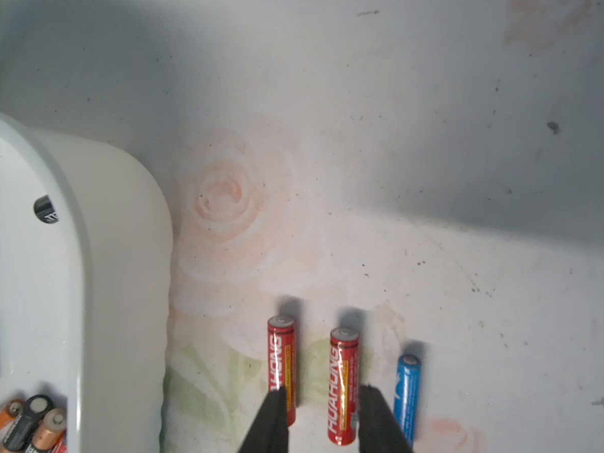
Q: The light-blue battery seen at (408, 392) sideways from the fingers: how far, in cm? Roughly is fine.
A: 4 cm right
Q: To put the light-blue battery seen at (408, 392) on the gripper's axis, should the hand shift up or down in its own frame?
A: down
